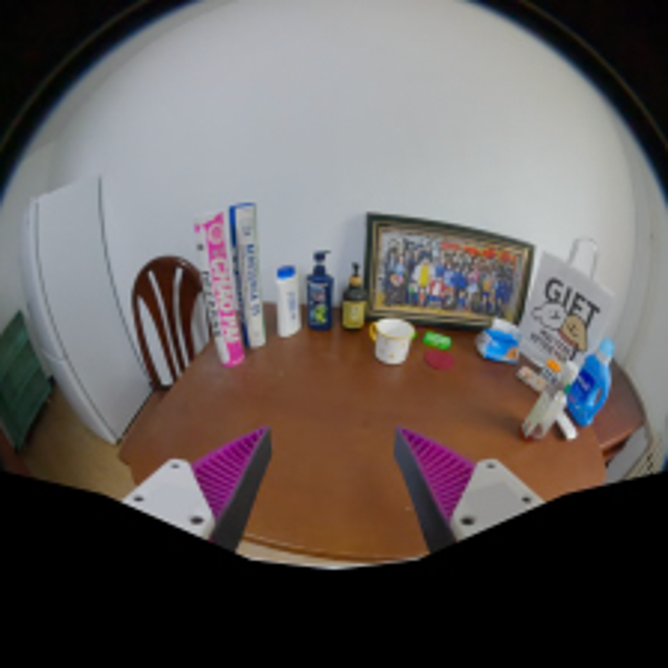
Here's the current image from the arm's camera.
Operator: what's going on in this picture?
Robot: a fisheye view shows a gripper with two purple and black fingers in front of a brown wooden table holding bottles, a mug, a framed photo and other household items against a plain wall.
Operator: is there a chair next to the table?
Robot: yes, there's a dark wooden chair on the left side.
Operator: Give me the direct distance from the dark blue bottle at (320, 293) to the round wooden table at (329, 433).
Robot: approx. 15 inches
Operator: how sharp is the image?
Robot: a bit soft and blurry
Operator: Depth to the white bottle at (287, 302), please.
Robot: approx. 28 inches
